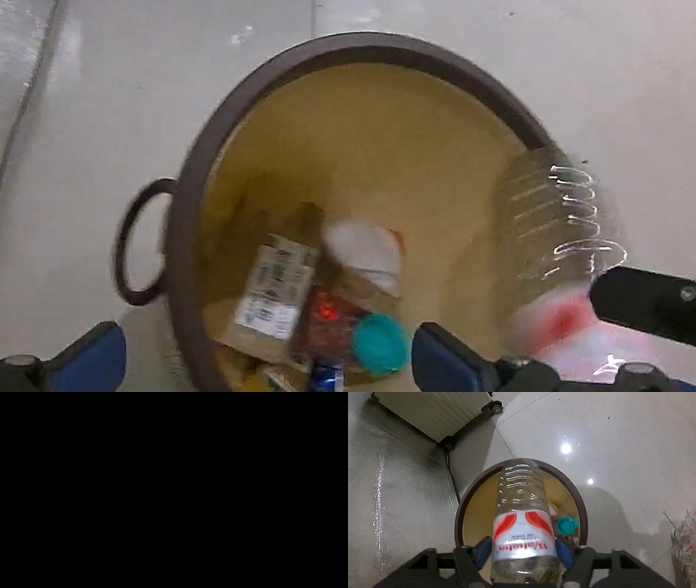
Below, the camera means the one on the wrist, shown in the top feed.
**How about the teal lid at (381,344), does it exceed 10 cm across?**
no

**Could you estimate how far the teal lid at (381,344) is from the camera?**
42.8 cm

